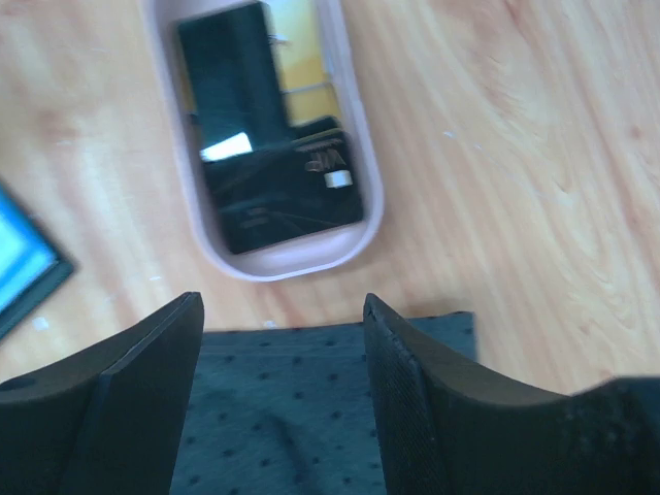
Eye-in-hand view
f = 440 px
Prompt: How far is the pink tray near x=275, y=270 from the black card near x=286, y=201 in m?
Response: Just about 0.042 m.

Prompt: How far is pixel x=187, y=198 from pixel x=432, y=472 in m?
Response: Just about 0.239 m.

Prompt: How far is pixel x=73, y=338 from pixel x=99, y=440 in m?
Response: Just about 0.243 m.

Prompt: How far is pixel x=644, y=60 from pixel x=516, y=248 in m?
Response: Just about 0.137 m.

Prompt: I'd like the distance from the camera to the black card near x=286, y=201. I need it in m.
Response: I'd say 0.261 m.

Prompt: Distance of the pink tray near x=275, y=270 from the lens in m?
Response: 0.268 m, roughly.

